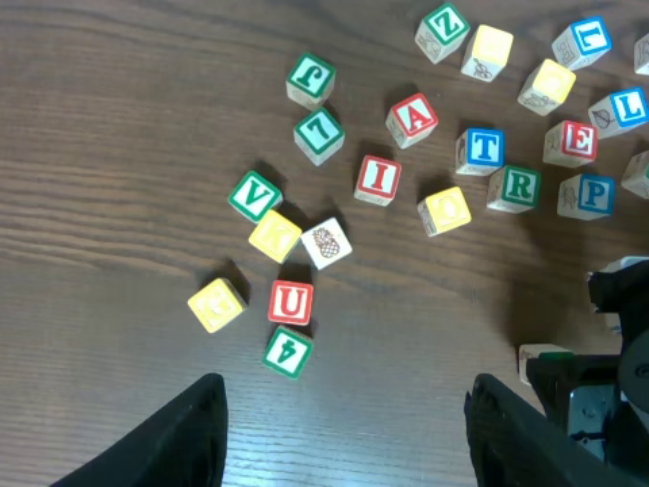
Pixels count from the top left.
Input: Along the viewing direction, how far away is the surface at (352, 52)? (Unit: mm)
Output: 383 mm.
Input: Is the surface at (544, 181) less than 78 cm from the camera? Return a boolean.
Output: True
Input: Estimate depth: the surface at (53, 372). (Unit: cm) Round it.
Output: 35 cm.
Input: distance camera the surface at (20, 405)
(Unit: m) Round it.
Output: 0.35 m.
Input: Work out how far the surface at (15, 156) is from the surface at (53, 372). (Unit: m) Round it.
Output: 0.18 m.
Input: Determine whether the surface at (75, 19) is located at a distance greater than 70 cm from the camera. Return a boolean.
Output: False
